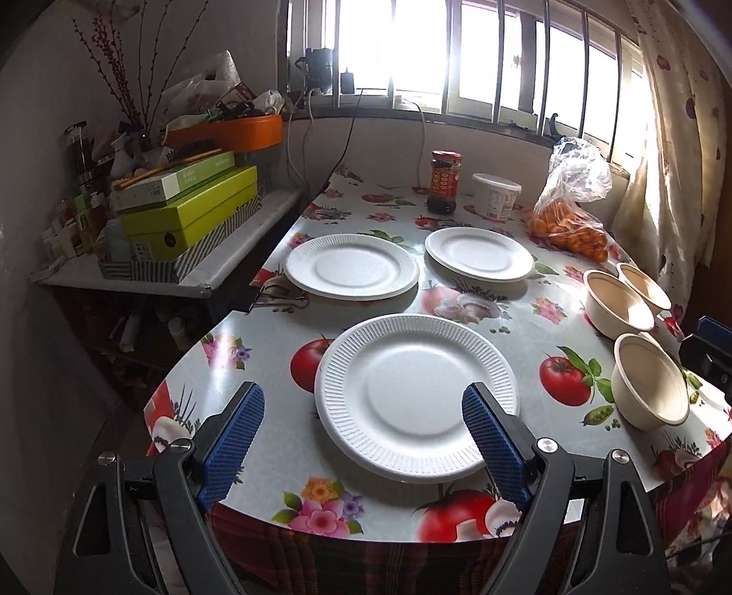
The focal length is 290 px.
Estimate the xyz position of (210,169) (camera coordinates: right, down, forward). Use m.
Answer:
(-0.294, -0.248, 0.453)

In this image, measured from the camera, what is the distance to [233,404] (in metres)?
0.090

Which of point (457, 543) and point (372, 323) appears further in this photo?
point (372, 323)

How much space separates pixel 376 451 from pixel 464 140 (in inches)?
29.32

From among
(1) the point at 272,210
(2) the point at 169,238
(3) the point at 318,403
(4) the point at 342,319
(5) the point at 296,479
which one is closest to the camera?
(5) the point at 296,479

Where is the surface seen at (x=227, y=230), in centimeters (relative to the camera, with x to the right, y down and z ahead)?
(-25.8, -12.7, 48.6)

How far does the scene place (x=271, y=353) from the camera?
0.882 feet

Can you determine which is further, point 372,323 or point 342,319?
point 342,319

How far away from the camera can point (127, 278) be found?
1.228 feet

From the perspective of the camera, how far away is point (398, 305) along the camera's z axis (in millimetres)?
334

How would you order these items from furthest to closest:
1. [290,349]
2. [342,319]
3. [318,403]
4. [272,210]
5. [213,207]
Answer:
[272,210] > [213,207] > [342,319] > [290,349] > [318,403]

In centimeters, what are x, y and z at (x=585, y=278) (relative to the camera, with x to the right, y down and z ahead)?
(30.0, -2.9, 31.0)

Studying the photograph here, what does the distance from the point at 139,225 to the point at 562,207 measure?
82.2cm

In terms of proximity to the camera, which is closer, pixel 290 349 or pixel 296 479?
pixel 296 479

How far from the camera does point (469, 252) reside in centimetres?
44.1

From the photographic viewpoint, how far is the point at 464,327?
0.288 meters

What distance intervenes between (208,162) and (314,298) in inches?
14.38

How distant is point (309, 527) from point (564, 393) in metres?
0.257

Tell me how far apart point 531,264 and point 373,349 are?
29.3 centimetres

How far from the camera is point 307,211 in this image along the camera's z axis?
54.9 centimetres

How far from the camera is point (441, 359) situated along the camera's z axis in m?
0.267

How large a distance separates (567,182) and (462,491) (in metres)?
0.611

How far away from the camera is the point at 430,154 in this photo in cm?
68.4
